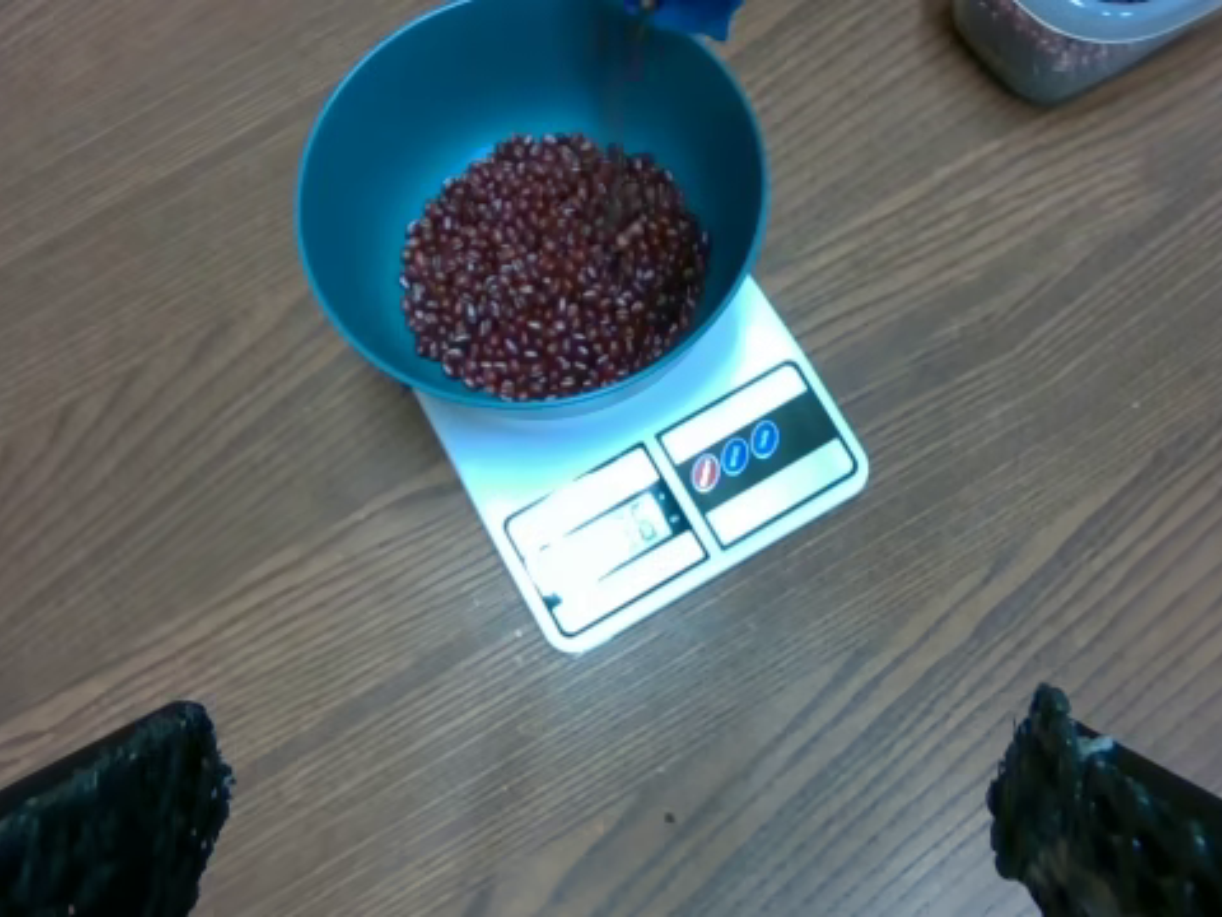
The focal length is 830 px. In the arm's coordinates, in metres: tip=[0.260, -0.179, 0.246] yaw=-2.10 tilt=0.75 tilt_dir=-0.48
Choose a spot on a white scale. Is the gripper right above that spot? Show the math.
White scale: at (632, 495)
Going straight down, the gripper lands at: (650, 722)
Offset right in the image: about -0.007 m
Offset up in the image: about 0.090 m
Image right, in the arm's axes = (cos(yaw), sin(yaw)) = (cos(-2.10), sin(-2.10)) = (-0.505, -0.863)
Image up, in the arm's axes = (-sin(yaw), cos(yaw)) = (0.863, -0.505)
Move = offset right * image right + offset up * image up = -0.007 * (-0.505, -0.863) + 0.090 * (0.863, -0.505) = (0.081, -0.039) m
Target = tip + move = (0.260, -0.179) + (0.081, -0.039) = (0.341, -0.218) m
Distance to move = sqrt(0.081^2 + (-0.039)^2) = 0.090 m
Lined up (within 0.02 m)? 0.090 >= 0.02, so no
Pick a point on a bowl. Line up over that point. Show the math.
Bowl: at (502, 67)
Going straight down, the gripper lands at: (650, 722)
Offset right in the image: about -0.059 m
Offset up in the image: about 0.254 m
Image right, in the arm's axes = (cos(yaw), sin(yaw)) = (cos(-2.10), sin(-2.10)) = (-0.505, -0.863)
Image up, in the arm's axes = (-sin(yaw), cos(yaw)) = (0.863, -0.505)
Move = offset right * image right + offset up * image up = -0.059 * (-0.505, -0.863) + 0.254 * (0.863, -0.505) = (0.249, -0.077) m
Target = tip + move = (0.260, -0.179) + (0.249, -0.077) = (0.509, -0.256) m
Distance to move = sqrt(0.249^2 + (-0.077)^2) = 0.261 m
Lined up before the move (within 0.02 m)? 0.261 >= 0.02, so no
